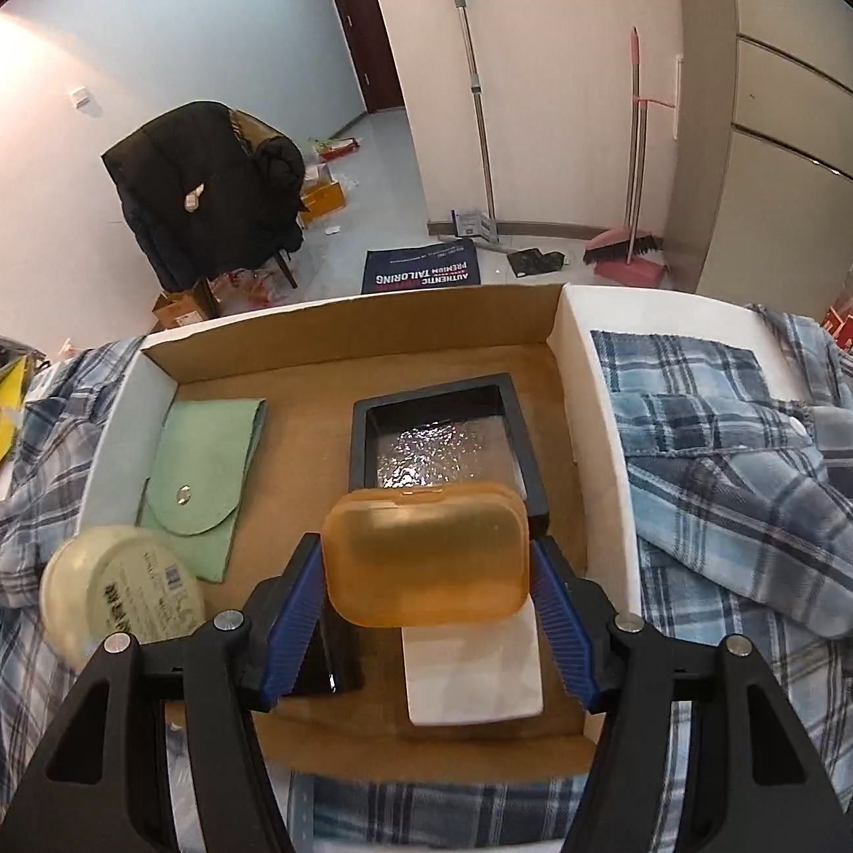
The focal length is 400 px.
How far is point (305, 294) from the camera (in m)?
1.487
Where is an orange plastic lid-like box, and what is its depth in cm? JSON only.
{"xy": [431, 555], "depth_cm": 10.7}
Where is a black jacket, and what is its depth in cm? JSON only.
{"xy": [252, 173], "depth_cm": 95.8}
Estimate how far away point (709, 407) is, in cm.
15.4
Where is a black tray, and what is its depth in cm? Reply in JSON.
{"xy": [485, 395], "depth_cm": 16.5}
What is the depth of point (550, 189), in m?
1.209
